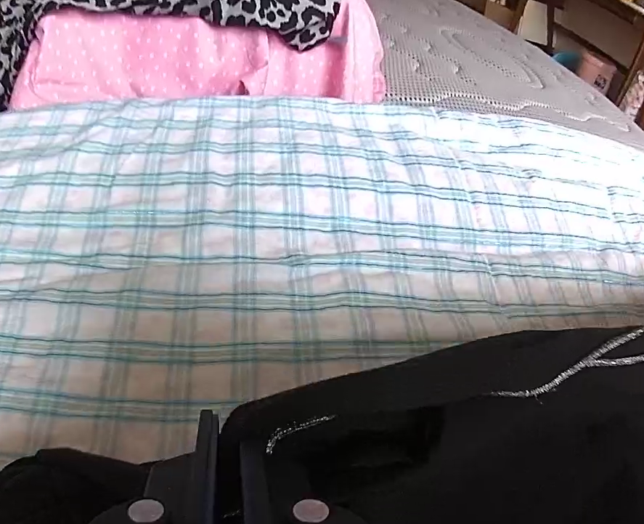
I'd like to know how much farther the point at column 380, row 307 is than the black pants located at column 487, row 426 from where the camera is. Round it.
8 centimetres
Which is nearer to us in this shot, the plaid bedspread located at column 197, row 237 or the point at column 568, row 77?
the plaid bedspread located at column 197, row 237
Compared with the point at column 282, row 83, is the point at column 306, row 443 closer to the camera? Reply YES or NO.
YES
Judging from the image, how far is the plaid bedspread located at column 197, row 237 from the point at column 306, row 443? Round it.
17 centimetres
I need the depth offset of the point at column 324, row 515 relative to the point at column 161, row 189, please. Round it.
-22 centimetres
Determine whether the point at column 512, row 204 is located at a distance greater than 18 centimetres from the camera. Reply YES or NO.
YES
